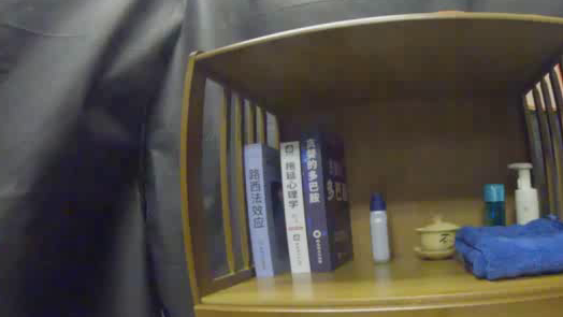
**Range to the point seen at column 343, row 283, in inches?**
approx. 17.5 inches

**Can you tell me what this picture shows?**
A wooden shelf unit holds three upright books, a few bottles, a small lidded cup and a blue towel, with dark fabric hanging on the left.

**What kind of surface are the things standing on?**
They are on a wooden shelf.

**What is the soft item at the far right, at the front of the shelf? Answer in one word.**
Towel

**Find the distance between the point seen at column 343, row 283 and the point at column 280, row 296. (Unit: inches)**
approx. 3.7 inches

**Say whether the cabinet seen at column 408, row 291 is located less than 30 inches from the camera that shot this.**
yes

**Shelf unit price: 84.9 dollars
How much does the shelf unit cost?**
The shelf unit costs 84.9 dollars.

